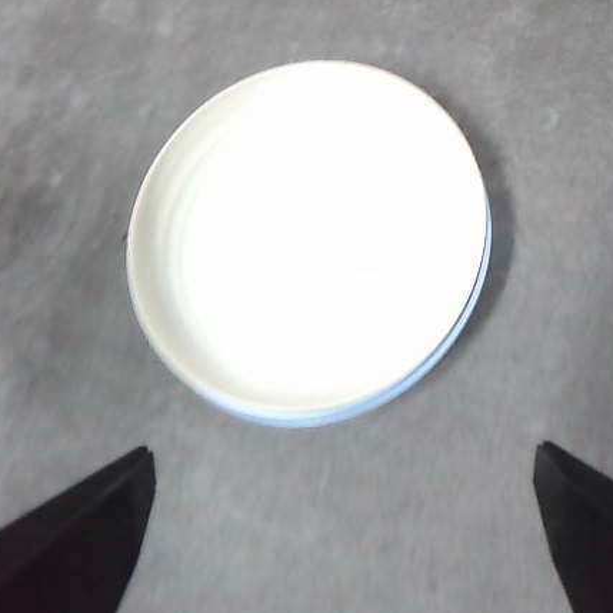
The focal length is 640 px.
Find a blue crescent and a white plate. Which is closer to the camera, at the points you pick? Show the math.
Blue crescent: pixel (425, 366), depth: about 32.5 cm
White plate: pixel (312, 233), depth: about 38.3 cm
Comparison: 32.5 < 38.3
Answer: blue crescent
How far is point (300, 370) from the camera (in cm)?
35.5
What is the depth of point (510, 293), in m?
0.35
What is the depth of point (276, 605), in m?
0.33
